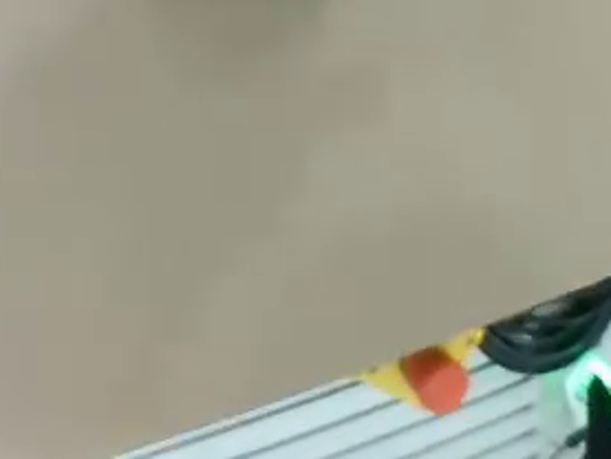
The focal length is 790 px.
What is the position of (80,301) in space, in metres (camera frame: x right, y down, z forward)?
(-0.110, 0.035, 0.377)

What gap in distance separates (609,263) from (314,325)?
19.6cm

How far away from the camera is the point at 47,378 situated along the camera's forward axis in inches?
15.09

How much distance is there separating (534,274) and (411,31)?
6.56 inches

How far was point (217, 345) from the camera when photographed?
0.407 m

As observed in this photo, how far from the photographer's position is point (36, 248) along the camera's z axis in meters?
0.361

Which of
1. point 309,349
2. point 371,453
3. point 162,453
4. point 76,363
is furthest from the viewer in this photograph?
point 371,453

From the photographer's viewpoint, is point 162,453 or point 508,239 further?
point 162,453

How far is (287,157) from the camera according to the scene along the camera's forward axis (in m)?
0.387

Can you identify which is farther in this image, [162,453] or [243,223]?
[162,453]

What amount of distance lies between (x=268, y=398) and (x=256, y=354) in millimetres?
29

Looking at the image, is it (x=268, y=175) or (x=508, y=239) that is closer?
(x=268, y=175)

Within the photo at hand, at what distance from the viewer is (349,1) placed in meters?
0.372

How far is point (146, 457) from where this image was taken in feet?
1.859

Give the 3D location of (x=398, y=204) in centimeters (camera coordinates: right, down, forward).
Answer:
(4.8, -1.3, 41.5)

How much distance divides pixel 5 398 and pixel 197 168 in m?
0.152

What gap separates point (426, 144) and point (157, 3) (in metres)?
0.156

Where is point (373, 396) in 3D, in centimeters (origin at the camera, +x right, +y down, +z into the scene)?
(5.3, 13.0, 61.2)

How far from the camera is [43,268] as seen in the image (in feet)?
1.198

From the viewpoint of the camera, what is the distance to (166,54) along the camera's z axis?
1.159ft

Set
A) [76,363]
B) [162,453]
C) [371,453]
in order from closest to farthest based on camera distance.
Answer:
[76,363] → [162,453] → [371,453]

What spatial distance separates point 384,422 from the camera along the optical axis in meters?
0.623

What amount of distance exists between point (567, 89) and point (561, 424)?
0.364 metres
